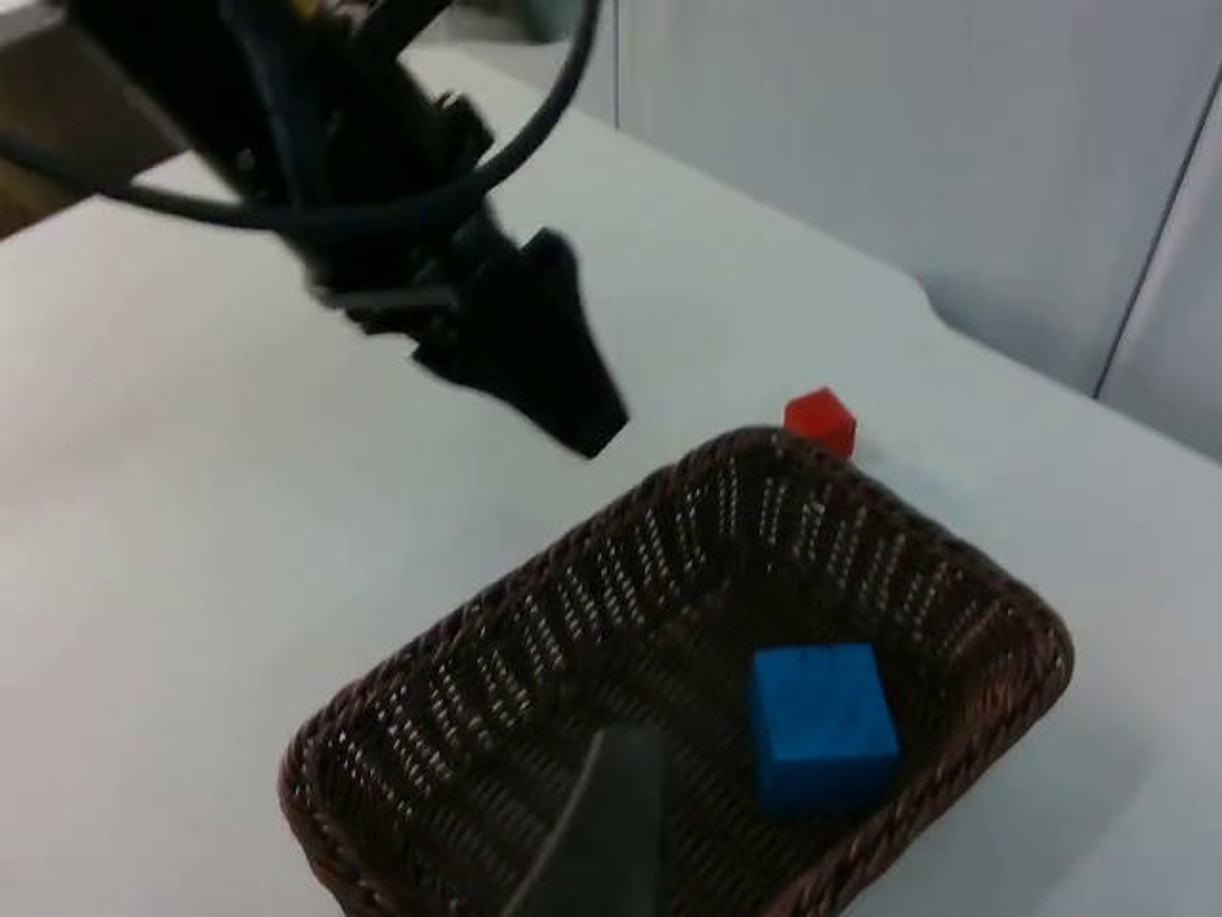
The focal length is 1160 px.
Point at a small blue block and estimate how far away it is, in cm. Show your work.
Location: (825, 740)
Edges: (813, 646), (834, 813)
Apparent size = √((834 − 813)² + (813 − 646)²) = 168 px
True size ≈ 7.0 cm
Depth = focal length × true size / apparent size = 1160 × 7.0 / 168 = 48.3 cm
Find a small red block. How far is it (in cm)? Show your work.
Location: (816, 415)
Edges: (793, 401), (854, 431)
Apparent size = √((854 − 793)² + (431 − 401)²) = 68 px
True size ≈ 3.7 cm
Depth = focal length × true size / apparent size = 1160 × 3.7 / 68 = 63.1 cm
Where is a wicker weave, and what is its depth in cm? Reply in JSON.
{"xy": [426, 784], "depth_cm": 49.9}
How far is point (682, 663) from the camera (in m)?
0.546
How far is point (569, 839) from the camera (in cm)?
9.0
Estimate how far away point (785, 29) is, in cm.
72.2
